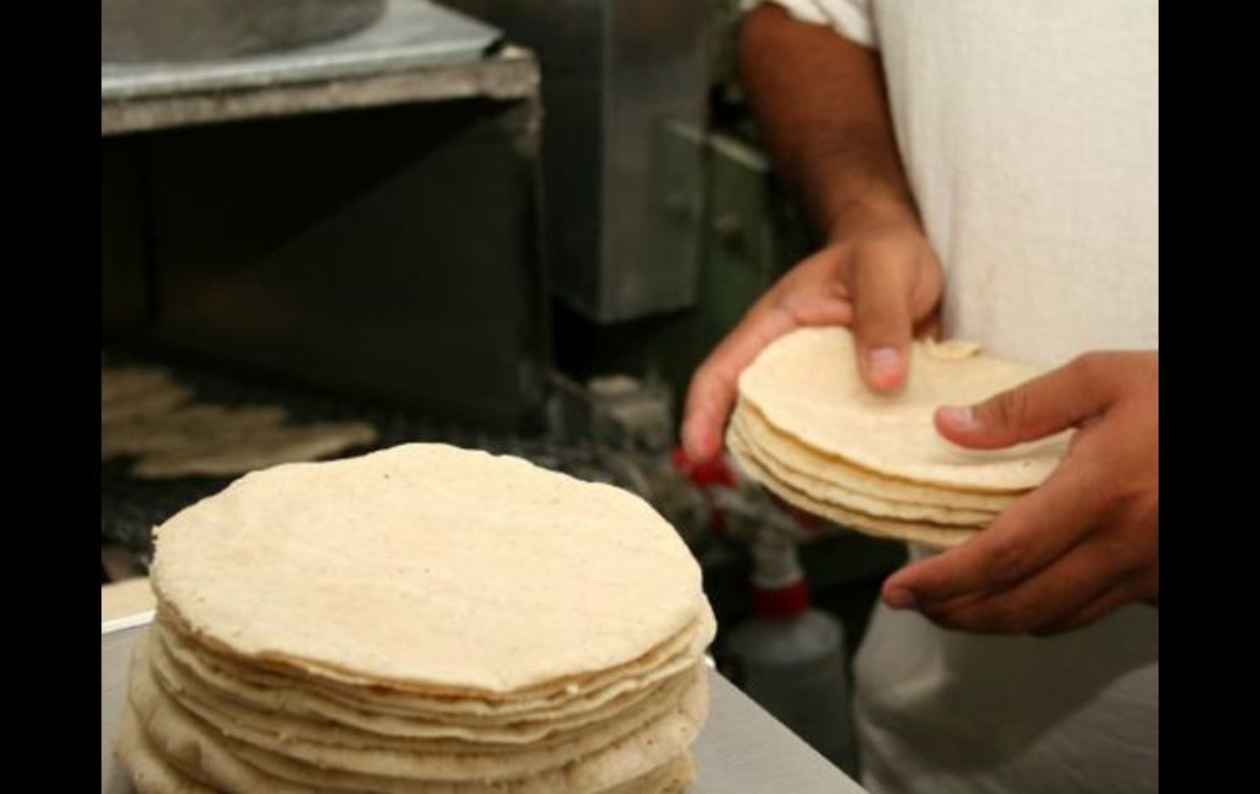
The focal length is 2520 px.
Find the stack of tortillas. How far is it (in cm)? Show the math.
Position in the image: (881, 439)
Endpoints: (737, 406), (1048, 475)
Apparent size = √((1048 - 737)² + (475 - 406)²) = 319 px
True size ≈ 13.1 cm
Depth = focal length × true size / apparent size = 2520 × 13.1 / 319 = 103.5 cm
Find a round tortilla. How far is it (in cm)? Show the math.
Position in the image: (427, 572)
Endpoints: (157, 562), (697, 581)
Apparent size = √((697 - 157)² + (581 - 562)²) = 540 px
True size ≈ 15.8 cm
Depth = focal length × true size / apparent size = 2520 × 15.8 / 540 = 73.7 cm
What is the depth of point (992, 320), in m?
1.122
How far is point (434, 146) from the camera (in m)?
1.256
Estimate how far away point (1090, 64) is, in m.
1.032
